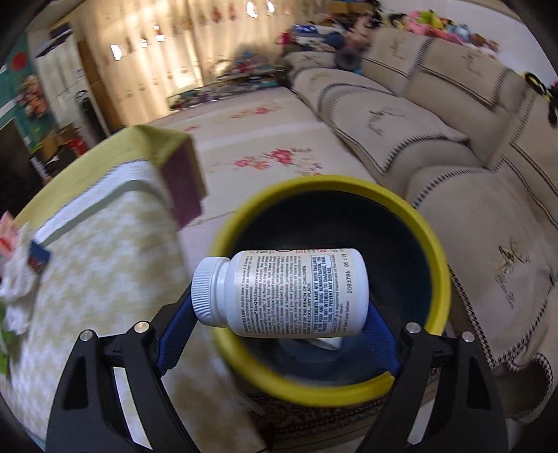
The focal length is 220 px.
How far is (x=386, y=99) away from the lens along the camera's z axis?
86.3 cm

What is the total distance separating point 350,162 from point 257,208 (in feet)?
3.008

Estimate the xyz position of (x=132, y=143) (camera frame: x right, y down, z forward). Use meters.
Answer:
(-0.223, -0.132, 0.260)

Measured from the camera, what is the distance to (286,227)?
10.15 inches

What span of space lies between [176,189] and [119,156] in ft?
0.664

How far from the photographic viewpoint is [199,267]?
0.103 metres

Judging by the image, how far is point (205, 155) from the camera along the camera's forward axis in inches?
46.00

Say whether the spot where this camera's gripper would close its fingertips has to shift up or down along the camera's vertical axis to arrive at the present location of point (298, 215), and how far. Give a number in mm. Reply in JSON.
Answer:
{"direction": "up", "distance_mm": 52}

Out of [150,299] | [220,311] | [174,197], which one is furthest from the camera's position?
[174,197]

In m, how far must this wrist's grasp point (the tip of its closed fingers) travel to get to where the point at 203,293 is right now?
0.050

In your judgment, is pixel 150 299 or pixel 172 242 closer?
pixel 150 299

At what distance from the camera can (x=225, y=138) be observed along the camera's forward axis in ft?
4.185

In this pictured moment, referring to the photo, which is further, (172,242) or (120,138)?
(120,138)

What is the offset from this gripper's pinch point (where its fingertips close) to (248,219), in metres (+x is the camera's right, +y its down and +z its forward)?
(-0.031, -0.046, 0.097)

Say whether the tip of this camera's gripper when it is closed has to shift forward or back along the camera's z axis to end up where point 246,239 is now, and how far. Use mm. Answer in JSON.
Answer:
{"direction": "forward", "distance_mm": 98}

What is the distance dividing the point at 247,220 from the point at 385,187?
2.521 feet

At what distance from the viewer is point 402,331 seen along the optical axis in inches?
2.60

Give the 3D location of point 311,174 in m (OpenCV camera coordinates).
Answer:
(0.166, -0.253, 0.969)

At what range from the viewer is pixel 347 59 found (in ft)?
4.325

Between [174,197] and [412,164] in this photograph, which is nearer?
[174,197]

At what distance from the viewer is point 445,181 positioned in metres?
0.507

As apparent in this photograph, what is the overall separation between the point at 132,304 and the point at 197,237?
702 mm

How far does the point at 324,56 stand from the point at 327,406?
205.1 centimetres

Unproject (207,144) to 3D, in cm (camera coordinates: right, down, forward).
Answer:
(-43.9, -53.7, 125.8)

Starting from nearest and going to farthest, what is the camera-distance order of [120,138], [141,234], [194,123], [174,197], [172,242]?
[141,234], [172,242], [120,138], [174,197], [194,123]

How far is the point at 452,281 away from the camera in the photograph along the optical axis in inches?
17.59

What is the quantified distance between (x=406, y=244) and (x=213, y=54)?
272.8cm
